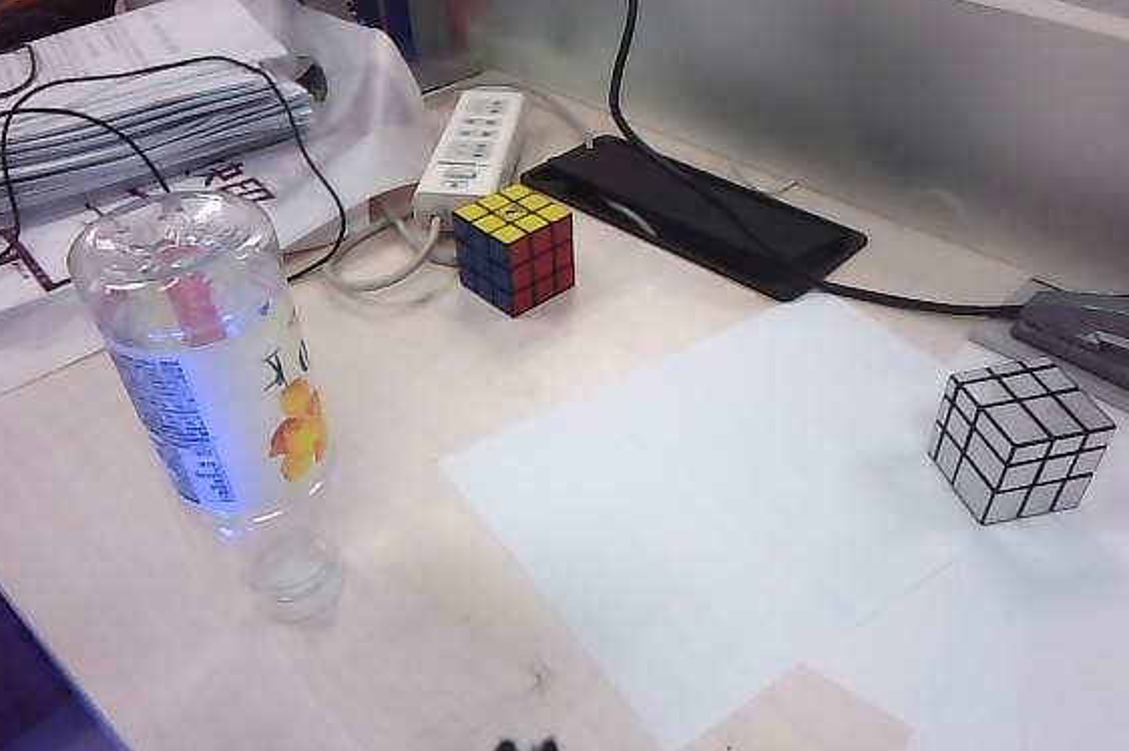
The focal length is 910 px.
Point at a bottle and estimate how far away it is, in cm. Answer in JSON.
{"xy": [213, 386], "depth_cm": 31.4}
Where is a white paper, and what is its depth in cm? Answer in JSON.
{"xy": [730, 498], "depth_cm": 48.9}
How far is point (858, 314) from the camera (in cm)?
61.5
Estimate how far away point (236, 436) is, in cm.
33.1
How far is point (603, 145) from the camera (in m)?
0.782
